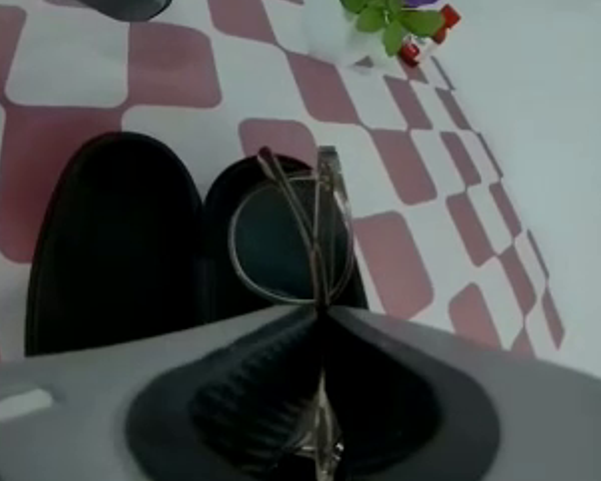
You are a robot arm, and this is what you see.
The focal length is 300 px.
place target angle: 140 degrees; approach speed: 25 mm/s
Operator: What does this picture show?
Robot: A gripper holds a pair of glasses above an open black case on a pink and white checkered cloth, with a small potted plant near the top.
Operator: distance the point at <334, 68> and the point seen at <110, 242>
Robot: 0.26 meters
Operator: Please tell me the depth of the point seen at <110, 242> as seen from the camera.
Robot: 0.13 meters
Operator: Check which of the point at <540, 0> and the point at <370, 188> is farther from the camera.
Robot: the point at <540, 0>
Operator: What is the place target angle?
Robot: 140 degrees
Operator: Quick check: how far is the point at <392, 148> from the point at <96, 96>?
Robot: 0.25 meters
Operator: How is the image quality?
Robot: Dim and a bit blurry
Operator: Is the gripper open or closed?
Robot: Closed on the glasses
